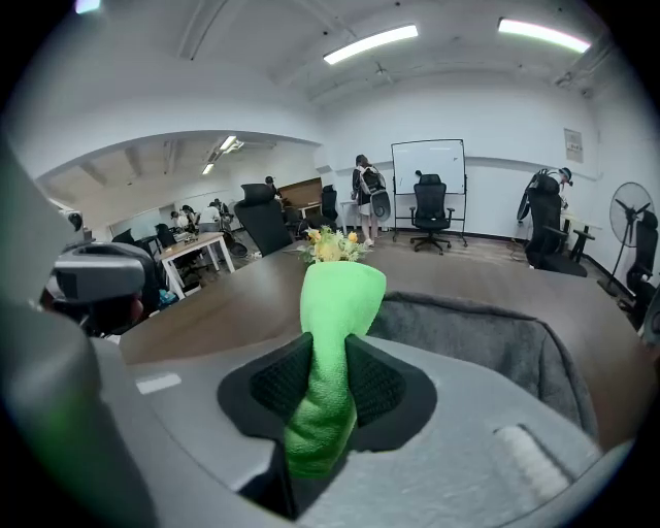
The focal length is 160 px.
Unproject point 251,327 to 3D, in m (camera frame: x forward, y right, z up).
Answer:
(0.255, -0.146, -0.128)

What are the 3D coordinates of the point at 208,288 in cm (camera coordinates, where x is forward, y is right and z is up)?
(40.9, -37.9, -9.4)

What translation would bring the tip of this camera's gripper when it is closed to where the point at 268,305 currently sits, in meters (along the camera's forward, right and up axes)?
(0.207, -0.126, -0.049)

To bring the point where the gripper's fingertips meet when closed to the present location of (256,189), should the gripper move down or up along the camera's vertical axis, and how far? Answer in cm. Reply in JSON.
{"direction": "up", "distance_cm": 58.4}

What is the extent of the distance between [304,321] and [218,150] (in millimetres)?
5320

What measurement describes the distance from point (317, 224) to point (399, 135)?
226.2 centimetres

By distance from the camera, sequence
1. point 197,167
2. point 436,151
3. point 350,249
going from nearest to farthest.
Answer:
point 350,249 → point 436,151 → point 197,167

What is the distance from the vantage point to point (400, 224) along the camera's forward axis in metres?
2.863

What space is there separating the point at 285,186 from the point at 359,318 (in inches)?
196.52

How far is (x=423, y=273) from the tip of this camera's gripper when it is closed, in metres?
0.329

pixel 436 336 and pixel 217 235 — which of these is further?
pixel 217 235

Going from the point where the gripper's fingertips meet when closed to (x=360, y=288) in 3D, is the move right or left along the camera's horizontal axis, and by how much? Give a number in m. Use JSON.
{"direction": "right", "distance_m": 0.028}

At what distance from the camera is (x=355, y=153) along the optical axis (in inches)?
112.03

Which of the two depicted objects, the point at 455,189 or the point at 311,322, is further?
the point at 455,189

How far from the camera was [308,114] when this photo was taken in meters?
2.516

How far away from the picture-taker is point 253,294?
0.359m

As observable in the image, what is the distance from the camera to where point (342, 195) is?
3396 mm

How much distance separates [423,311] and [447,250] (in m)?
2.437

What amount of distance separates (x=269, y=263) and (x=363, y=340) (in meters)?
0.507

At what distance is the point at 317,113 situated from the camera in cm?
267.1

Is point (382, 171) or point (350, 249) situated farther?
point (382, 171)

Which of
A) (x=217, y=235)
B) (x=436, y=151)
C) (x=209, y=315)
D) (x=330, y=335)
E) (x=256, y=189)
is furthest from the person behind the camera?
(x=436, y=151)

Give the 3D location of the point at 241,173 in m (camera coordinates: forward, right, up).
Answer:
(5.176, -3.463, 3.293)

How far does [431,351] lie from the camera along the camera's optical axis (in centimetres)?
14.3

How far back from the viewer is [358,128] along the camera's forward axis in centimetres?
257.3

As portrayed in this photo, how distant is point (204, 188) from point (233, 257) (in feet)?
12.478

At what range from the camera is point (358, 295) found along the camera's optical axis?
0.105 m
